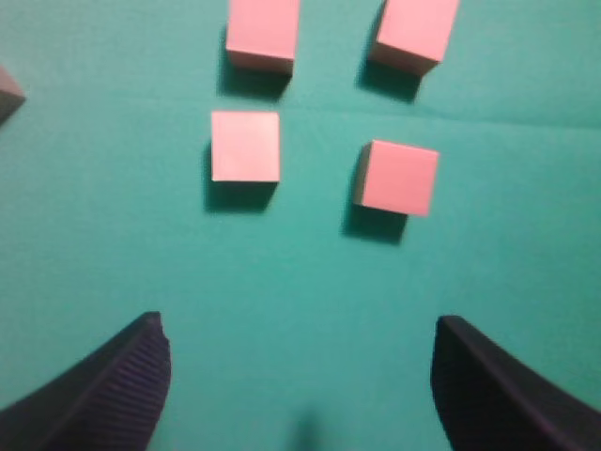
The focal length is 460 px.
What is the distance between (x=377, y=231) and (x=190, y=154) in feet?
0.337

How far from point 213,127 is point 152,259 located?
0.258ft

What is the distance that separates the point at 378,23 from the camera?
0.217m

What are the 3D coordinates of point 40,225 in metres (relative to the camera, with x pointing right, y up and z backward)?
(-0.130, -0.009, -0.230)

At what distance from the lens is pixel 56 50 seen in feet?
0.743

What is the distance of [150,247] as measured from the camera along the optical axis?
9.16 inches

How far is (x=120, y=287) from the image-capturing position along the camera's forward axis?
233 mm

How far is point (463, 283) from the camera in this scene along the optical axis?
23.9 cm

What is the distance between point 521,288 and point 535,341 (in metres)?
0.030

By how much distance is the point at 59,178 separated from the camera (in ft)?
0.752

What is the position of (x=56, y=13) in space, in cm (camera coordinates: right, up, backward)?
(-12.0, 9.5, -22.6)

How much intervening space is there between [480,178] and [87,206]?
0.198 m

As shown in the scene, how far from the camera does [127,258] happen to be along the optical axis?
0.763 feet

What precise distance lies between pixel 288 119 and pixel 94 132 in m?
0.096

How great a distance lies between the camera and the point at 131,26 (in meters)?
0.227

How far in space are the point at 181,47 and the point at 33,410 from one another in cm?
19.1

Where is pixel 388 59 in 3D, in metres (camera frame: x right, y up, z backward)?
(0.041, 0.072, -0.223)

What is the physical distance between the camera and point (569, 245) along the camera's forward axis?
242mm
